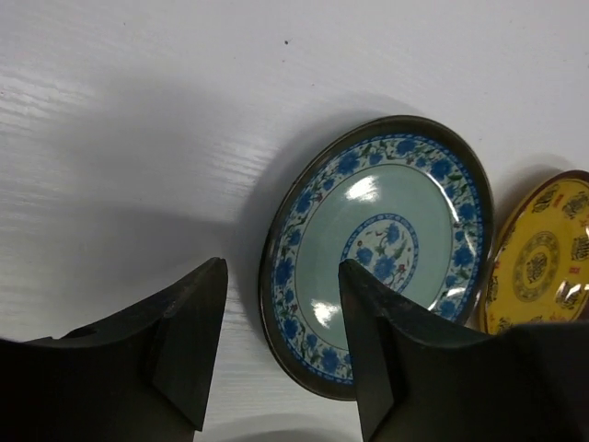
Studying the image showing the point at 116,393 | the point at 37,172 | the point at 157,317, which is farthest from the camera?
the point at 37,172

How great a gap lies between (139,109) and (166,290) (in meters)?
0.072

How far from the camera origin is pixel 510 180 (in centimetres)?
23.6

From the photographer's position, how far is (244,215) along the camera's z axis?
0.161 meters

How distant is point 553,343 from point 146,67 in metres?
0.146

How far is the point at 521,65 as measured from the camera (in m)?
0.220

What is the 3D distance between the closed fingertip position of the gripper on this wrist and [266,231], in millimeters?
24

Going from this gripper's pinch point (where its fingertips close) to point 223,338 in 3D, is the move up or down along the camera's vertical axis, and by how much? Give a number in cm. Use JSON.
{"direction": "down", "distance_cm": 3.6}

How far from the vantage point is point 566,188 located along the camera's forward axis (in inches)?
9.86

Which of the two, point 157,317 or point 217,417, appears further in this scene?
point 217,417

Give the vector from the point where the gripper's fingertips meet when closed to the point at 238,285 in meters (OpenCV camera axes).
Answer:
(-0.021, 0.011, 0.017)

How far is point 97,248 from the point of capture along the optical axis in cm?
13.8

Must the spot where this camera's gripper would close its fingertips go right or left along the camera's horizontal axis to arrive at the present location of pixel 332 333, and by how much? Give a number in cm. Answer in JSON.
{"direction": "right", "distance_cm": 2.5}

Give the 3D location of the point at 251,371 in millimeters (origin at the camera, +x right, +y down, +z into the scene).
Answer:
(-23, 72, 179)

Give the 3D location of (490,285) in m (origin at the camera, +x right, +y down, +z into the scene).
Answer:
(0.130, 0.040, 0.240)

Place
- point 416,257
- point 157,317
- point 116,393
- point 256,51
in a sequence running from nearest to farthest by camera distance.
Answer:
point 116,393 < point 157,317 < point 256,51 < point 416,257

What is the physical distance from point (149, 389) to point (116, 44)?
0.385 feet

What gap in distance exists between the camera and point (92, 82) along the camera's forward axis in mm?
126

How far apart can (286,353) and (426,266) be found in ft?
0.321

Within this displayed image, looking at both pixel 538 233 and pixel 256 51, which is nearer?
pixel 256 51

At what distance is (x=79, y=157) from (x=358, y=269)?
0.108 metres

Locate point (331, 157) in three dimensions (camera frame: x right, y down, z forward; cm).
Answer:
(1.5, -3.0, 16.0)

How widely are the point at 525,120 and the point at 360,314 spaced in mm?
203

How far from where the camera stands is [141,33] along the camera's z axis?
13.0 cm

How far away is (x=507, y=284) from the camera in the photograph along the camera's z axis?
25.3cm

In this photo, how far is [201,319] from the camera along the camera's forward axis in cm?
11.2

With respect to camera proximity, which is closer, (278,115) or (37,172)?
(37,172)
